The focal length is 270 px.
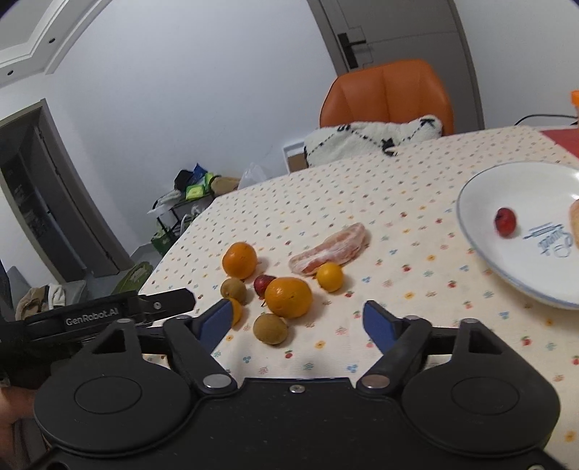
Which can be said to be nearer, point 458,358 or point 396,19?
point 458,358

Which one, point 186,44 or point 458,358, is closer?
point 458,358

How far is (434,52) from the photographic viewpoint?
3.826ft

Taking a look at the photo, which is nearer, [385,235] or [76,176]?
[385,235]

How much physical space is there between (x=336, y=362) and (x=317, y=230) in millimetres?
180

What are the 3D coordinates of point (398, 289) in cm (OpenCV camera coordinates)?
(8.3, 4.1, 20.8)

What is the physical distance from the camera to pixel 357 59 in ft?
4.254

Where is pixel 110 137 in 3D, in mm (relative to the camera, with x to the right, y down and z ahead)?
(-1630, -892, 1826)

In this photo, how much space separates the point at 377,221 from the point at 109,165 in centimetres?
257.7

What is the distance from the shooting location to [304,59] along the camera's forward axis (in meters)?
1.356

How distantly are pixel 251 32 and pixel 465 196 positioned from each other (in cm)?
169.1

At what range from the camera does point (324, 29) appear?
3.977ft

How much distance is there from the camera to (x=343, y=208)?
346 millimetres

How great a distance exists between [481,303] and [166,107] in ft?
6.899

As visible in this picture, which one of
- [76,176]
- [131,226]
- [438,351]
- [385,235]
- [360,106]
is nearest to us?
[438,351]

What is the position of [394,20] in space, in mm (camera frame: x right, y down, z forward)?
(557, -1263, 1102)

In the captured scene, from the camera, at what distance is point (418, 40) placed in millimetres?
1145

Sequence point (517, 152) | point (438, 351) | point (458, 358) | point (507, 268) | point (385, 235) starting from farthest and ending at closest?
point (517, 152)
point (385, 235)
point (507, 268)
point (438, 351)
point (458, 358)

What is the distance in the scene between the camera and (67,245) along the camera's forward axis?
7.855ft

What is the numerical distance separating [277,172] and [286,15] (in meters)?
1.060

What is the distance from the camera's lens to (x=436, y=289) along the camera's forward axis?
19.2 cm

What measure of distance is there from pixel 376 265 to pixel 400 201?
11.2cm

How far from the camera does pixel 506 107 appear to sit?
977 millimetres
